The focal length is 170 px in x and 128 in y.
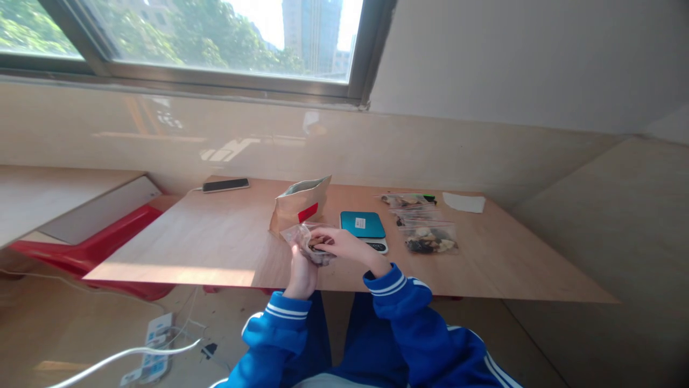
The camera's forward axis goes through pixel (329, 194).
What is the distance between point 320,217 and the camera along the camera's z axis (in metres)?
0.579

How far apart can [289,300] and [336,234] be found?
15.9 cm

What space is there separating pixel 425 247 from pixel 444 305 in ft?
2.445

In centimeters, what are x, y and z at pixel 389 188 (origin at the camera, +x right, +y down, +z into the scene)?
(26.7, -3.7, 76.1)

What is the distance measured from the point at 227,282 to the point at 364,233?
37.0 cm

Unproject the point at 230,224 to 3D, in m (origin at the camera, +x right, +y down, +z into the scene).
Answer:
(-0.304, 0.121, 0.528)

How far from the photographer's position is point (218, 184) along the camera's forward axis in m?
0.672

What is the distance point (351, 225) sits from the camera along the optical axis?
20.64 inches

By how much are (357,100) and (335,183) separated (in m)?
0.414

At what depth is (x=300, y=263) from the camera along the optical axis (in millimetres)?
320

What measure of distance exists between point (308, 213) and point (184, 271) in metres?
0.334

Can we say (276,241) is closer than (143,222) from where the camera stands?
Yes

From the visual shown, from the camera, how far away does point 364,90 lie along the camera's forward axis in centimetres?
49.3

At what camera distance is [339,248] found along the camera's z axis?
0.320m

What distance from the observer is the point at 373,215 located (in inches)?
22.56

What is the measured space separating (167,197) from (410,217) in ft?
3.552

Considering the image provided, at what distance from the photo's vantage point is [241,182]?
71.4 cm

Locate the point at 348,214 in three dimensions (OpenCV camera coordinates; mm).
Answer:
(65, 84, 576)

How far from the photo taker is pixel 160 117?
136.4 cm
